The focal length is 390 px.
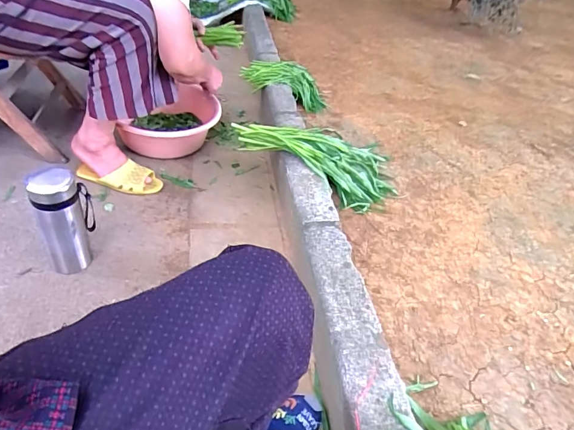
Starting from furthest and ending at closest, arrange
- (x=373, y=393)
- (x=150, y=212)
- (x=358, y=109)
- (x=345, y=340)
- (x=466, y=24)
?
1. (x=466, y=24)
2. (x=358, y=109)
3. (x=150, y=212)
4. (x=345, y=340)
5. (x=373, y=393)

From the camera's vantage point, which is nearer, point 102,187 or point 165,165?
point 102,187

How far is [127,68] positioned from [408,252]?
76.0 centimetres

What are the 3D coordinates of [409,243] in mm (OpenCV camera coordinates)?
(297, 70, 958)

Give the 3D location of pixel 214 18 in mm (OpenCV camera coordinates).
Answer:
(-401, -1086, 2143)

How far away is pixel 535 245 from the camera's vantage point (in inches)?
39.52

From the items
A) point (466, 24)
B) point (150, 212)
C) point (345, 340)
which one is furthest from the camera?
point (466, 24)

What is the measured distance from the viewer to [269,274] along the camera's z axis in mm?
318

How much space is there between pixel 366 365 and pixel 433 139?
3.183 feet

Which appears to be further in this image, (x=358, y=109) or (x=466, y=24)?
(x=466, y=24)

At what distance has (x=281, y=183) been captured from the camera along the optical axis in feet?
3.797

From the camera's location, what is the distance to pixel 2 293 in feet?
2.497

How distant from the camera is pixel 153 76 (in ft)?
2.926

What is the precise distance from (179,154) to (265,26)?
1.082 meters

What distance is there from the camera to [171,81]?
94.9cm

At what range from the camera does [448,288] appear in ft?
2.859

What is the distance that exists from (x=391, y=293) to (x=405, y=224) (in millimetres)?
242

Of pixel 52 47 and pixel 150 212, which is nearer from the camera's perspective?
pixel 52 47

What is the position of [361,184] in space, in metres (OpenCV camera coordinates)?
(0.194, -0.080, 1.035)

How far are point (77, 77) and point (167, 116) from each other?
279 mm

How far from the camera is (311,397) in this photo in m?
0.699

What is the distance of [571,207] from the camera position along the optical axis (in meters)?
1.161

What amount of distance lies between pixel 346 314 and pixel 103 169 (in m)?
0.736
